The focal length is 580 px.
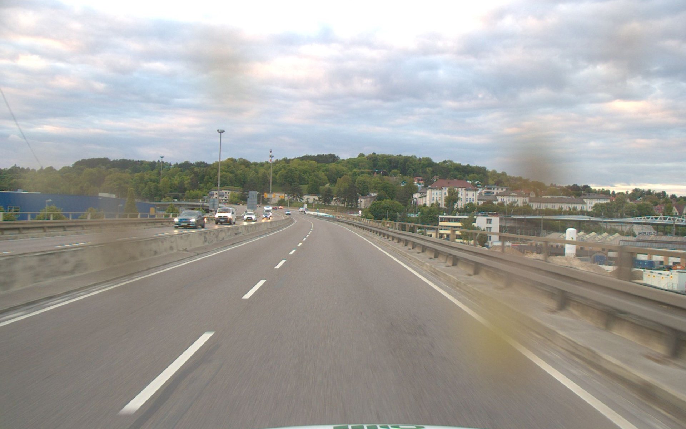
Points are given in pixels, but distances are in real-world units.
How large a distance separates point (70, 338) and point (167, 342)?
1.24 meters

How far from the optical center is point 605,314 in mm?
7140

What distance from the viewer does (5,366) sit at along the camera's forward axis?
18.7 ft

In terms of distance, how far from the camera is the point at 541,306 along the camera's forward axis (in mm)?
8530

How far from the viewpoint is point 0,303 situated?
8961 mm

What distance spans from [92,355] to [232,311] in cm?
292

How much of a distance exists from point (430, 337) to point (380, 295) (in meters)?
3.75

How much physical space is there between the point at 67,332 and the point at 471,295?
694 cm

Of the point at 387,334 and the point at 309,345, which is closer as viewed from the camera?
the point at 309,345

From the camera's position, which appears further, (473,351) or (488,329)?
(488,329)

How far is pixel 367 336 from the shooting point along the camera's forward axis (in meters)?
7.15

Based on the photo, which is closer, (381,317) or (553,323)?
(553,323)

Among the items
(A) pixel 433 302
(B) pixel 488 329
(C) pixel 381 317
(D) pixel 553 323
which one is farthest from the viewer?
(A) pixel 433 302

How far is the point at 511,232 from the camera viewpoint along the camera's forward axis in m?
11.5

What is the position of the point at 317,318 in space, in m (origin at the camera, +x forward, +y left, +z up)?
(8.45, 0.46, -1.50)

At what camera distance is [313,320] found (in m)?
8.20

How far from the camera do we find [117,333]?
23.6 feet

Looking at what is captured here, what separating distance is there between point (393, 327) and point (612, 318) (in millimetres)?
2721

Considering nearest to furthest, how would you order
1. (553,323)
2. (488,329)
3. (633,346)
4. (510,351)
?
(633,346)
(510,351)
(553,323)
(488,329)

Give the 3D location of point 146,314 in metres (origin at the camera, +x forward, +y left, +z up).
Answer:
(8.67, 3.04, -1.48)

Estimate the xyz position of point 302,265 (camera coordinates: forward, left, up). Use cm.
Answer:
(1726, 138, -154)

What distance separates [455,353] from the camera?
6.38 metres

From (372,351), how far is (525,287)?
179 inches
